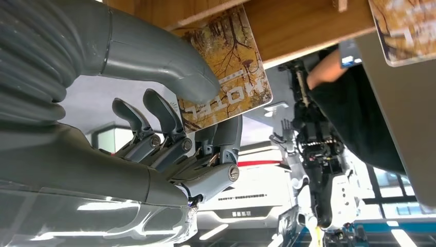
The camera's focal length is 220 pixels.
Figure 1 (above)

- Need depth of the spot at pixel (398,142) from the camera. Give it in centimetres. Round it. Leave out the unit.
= 16
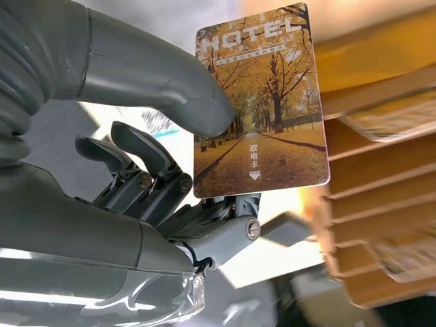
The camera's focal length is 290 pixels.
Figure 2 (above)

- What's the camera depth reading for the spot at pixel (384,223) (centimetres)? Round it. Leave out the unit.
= 21
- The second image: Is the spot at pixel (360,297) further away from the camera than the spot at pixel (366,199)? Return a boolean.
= True
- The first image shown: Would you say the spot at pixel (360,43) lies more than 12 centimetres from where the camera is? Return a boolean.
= True
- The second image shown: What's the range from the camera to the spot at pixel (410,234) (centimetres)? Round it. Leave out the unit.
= 20
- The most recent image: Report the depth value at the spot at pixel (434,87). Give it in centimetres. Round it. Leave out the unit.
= 16
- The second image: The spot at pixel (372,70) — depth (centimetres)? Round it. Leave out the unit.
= 18
